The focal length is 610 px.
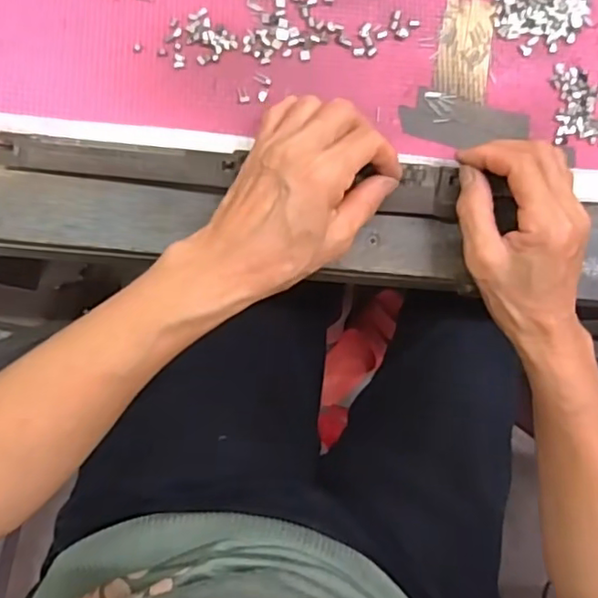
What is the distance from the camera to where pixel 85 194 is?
0.385 meters

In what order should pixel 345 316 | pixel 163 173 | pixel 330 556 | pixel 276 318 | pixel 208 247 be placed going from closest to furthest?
pixel 208 247 < pixel 163 173 < pixel 330 556 < pixel 276 318 < pixel 345 316

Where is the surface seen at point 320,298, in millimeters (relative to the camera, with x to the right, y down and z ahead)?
(24, -5, 633)

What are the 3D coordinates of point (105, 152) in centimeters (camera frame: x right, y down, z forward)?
(-11.8, -9.2, 37.2)

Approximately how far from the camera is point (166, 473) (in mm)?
583

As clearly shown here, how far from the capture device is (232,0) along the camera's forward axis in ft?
1.272

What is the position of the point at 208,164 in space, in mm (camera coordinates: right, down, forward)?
(-55, -85, 374)

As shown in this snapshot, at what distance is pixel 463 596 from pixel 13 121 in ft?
1.586

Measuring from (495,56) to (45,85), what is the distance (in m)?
0.298

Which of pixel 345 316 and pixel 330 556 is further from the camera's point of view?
pixel 345 316

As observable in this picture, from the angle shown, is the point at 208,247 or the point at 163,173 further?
the point at 163,173

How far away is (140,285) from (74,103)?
0.142m

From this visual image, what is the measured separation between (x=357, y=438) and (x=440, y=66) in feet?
1.170

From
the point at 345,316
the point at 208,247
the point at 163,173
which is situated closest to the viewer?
the point at 208,247

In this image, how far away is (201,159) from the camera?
374 millimetres

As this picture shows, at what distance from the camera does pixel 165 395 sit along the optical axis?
59.4cm

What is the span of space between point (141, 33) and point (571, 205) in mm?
286

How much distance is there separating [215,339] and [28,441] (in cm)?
29.8

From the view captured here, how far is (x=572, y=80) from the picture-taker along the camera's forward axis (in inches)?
15.73

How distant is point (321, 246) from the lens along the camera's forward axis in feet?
1.107

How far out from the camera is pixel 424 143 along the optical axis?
39.4cm

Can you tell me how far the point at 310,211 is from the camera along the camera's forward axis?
31.9cm

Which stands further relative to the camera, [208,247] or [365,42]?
[365,42]
